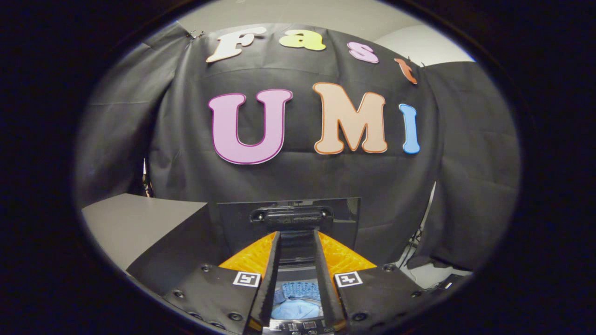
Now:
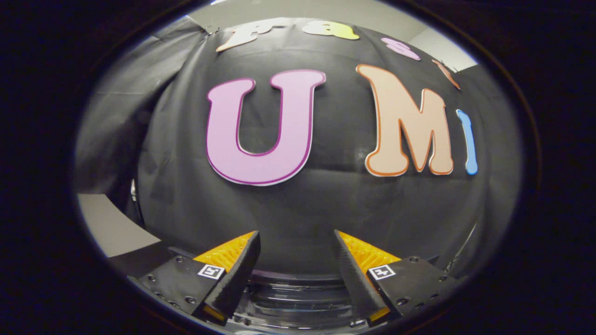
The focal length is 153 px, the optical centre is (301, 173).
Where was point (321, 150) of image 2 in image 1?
[290, 140]
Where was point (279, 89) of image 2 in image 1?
[263, 103]
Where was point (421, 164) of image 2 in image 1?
[354, 146]
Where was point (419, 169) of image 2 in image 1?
[353, 149]
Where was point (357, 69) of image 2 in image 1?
[314, 87]
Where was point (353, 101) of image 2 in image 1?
[309, 109]
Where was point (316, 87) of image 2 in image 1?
[286, 102]
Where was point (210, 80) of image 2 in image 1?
[205, 89]
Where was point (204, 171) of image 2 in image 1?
[212, 159]
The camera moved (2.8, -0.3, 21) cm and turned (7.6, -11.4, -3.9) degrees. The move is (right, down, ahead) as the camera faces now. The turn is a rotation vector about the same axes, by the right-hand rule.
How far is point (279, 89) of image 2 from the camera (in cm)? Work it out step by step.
Same point in image 1: (263, 103)
Lens distortion: too large to triangulate
Estimated depth ≈ 28.7 cm
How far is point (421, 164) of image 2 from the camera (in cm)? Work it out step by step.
Same point in image 1: (354, 146)
Lens distortion: too large to triangulate
Estimated depth ≈ 25.9 cm
